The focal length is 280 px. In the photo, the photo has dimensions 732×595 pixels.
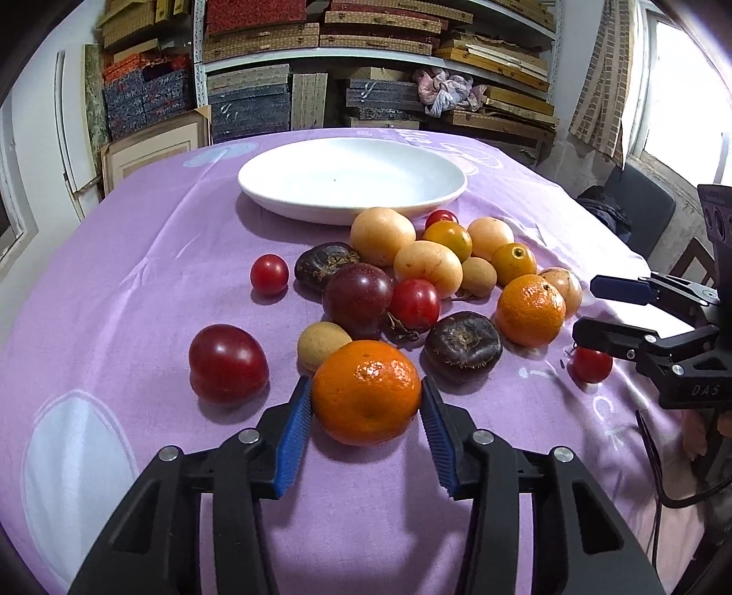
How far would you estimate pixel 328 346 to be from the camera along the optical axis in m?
0.133

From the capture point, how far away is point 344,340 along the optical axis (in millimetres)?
137

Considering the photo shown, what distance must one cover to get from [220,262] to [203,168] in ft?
1.091

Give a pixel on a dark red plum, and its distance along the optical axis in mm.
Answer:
[228,364], 109 mm

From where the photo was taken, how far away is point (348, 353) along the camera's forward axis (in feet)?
0.355

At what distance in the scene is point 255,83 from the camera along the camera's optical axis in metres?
0.903

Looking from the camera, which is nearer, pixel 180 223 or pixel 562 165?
pixel 180 223

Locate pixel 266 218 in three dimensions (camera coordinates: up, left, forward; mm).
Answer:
(93, 101, 258)

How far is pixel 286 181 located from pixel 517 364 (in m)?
0.309

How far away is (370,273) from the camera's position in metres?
0.147

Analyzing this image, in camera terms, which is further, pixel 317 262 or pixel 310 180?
pixel 310 180

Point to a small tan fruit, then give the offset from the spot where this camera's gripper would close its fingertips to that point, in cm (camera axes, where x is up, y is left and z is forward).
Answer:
(323,344), offset (1.9, 2.1, 0.3)

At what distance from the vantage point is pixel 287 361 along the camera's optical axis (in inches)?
5.97

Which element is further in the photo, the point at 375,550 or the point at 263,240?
the point at 263,240

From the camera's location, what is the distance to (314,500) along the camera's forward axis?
10.2cm

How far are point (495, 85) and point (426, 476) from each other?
1.729 meters

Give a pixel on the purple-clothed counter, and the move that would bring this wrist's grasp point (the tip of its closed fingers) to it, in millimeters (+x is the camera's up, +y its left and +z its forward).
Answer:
(137, 284), offset (58, 201, 56)

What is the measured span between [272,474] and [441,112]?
1527 mm

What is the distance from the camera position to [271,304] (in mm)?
180

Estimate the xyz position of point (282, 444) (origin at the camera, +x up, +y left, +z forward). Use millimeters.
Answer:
(-39, 24, 73)
